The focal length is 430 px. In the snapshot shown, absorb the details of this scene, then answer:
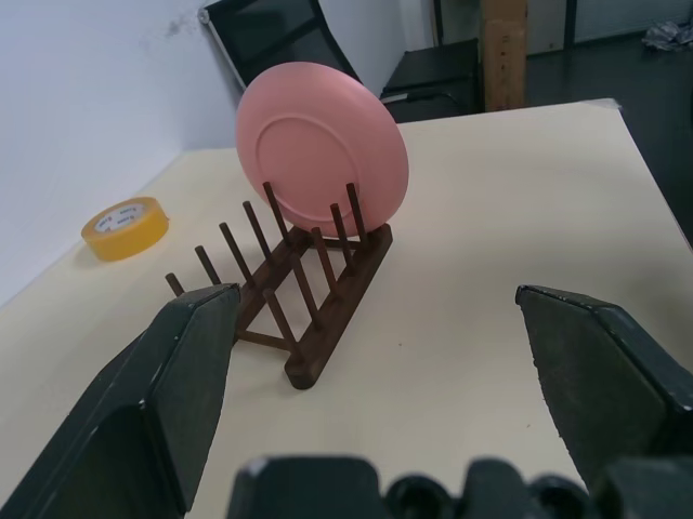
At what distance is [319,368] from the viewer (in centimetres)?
32.8

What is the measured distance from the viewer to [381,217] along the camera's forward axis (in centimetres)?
40.1

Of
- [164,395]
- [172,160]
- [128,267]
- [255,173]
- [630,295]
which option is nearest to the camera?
[164,395]

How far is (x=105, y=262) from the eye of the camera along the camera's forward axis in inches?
22.18

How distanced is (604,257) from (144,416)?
0.391 meters

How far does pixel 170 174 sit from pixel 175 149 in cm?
7.7

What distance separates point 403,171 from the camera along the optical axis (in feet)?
1.216

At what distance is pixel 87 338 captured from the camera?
1.440 feet

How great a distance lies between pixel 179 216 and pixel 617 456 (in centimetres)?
62.2

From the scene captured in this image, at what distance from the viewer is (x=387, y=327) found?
0.358 meters

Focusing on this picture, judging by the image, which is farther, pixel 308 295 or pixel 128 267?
pixel 128 267

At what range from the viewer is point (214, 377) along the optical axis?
0.084 m

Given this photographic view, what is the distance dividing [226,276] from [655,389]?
436 mm

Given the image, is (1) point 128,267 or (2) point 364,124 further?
(1) point 128,267

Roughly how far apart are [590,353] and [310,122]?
31.9 centimetres

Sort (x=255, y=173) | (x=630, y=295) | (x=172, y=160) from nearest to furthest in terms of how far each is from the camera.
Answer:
(x=630, y=295) < (x=255, y=173) < (x=172, y=160)

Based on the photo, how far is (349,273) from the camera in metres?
0.396

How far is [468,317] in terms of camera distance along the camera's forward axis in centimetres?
34.5

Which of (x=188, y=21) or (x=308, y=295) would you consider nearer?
(x=308, y=295)

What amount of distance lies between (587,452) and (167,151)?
835mm

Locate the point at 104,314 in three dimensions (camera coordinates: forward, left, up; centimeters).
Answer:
(46.7, 26.5, -5.7)

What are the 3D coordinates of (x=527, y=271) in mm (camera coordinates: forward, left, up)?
(369, -157, -8)

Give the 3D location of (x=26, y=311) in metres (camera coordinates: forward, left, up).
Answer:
(0.512, 0.385, -0.060)
